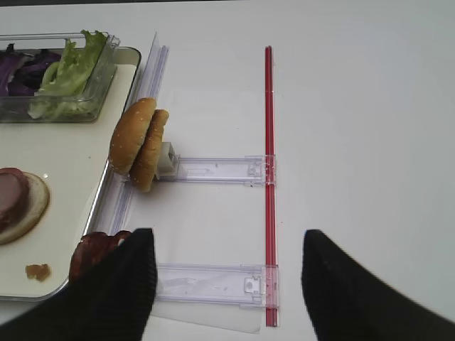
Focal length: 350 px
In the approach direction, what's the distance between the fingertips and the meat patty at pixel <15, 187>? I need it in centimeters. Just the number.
23.2
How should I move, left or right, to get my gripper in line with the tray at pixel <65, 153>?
left
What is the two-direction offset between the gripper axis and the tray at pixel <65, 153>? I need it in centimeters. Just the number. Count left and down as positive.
+20.1, +7.8
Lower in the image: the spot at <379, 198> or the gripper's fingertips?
the gripper's fingertips
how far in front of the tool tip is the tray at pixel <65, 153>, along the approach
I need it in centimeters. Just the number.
30.9
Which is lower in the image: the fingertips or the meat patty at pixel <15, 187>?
the fingertips
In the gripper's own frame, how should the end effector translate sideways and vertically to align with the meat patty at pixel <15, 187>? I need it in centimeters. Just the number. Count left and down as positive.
+22.2, +8.8
